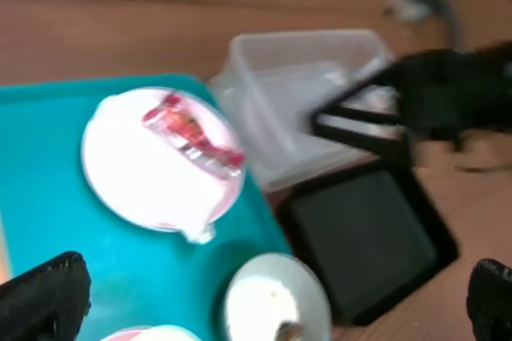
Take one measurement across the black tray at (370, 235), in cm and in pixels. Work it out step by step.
Physical size ≈ 19.7 cm
Edge pixels: (334, 173), (404, 297)
Size in the image = sqrt((404 - 334)^2 + (297 - 173)^2) = 142 px
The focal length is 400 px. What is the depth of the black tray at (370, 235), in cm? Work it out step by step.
Depth = focal length * physical size / size in the image = 400 * 19.7 / 142 = 55.5 cm
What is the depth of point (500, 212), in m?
0.81
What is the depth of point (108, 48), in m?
0.53
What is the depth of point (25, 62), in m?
0.46
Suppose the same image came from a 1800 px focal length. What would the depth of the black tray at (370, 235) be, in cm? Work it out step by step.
Depth = focal length * physical size / size in the image = 1800 * 19.7 / 142 = 249.7 cm
